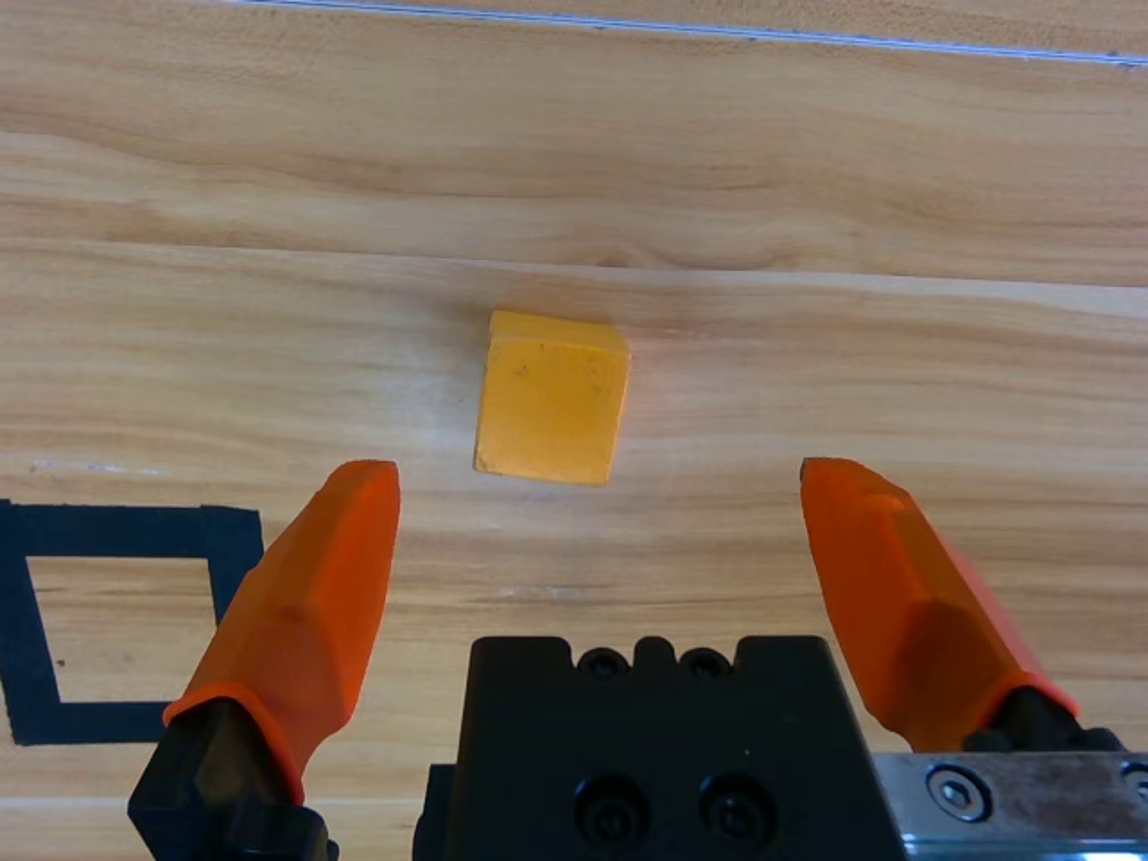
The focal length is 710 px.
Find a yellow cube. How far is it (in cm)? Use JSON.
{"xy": [553, 397], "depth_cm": 19.3}
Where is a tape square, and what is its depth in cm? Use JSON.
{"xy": [20, 619], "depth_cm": 25.1}
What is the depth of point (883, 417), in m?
0.24
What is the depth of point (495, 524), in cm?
24.7
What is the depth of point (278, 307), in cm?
21.8
